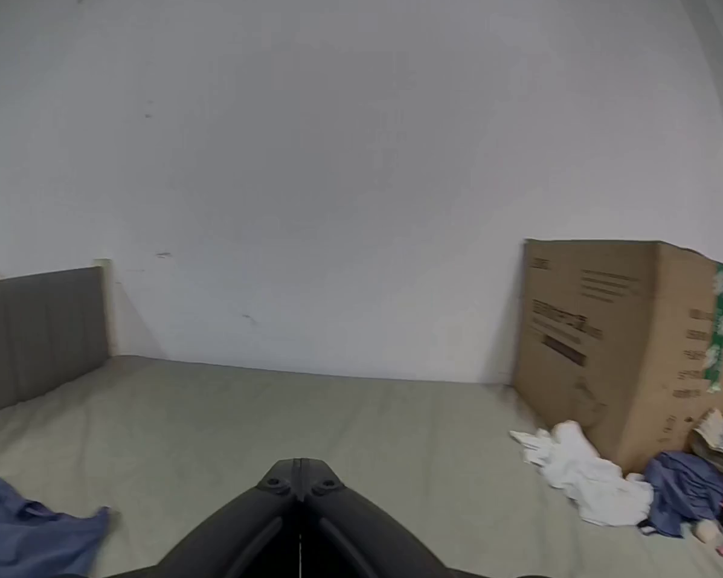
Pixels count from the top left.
> By how much does the camera's distance to pixel (427, 311) exceed its distance to pixel (200, 459) (inches)? Tell me briefly.
Roughly 22.4 in farther from the camera.
> If I'm looking through this camera, how far away is pixel (458, 398) (inches)? Tell me briefly.
That's 39.0 in.
> i need the depth for pixel (134, 234)
(Unit: inches) Tell me briefly.
The camera is 42.8 in from pixel (134, 234).
